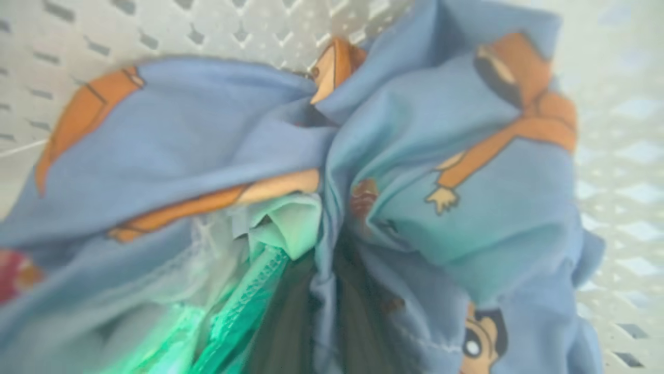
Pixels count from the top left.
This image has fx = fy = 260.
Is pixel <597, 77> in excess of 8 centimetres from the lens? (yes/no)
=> Yes
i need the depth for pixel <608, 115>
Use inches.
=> 7.0 inches
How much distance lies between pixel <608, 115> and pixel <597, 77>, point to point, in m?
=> 0.029 metres
